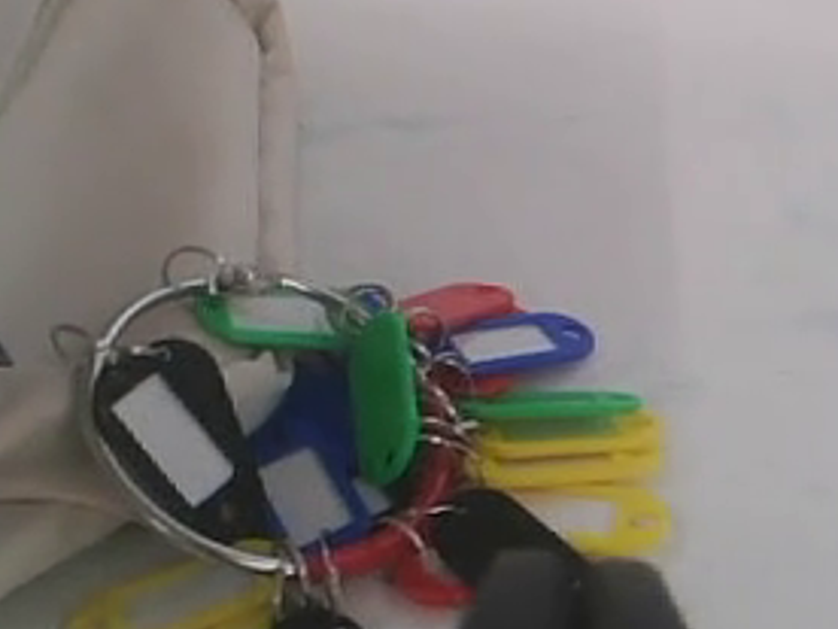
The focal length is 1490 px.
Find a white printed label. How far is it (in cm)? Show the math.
Location: (177, 445)
Edge pixels: (131, 390), (215, 490)
Size in pixels = √((215 − 131)² + (490 − 390)²) = 131 px
Physical size ≈ 2.9 cm
Depth = focal length × physical size ÷ size in pixels = 1490 × 2.9 ÷ 131 = 33.0 cm
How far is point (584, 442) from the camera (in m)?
0.366
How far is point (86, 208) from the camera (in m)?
0.343
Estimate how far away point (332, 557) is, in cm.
33.1
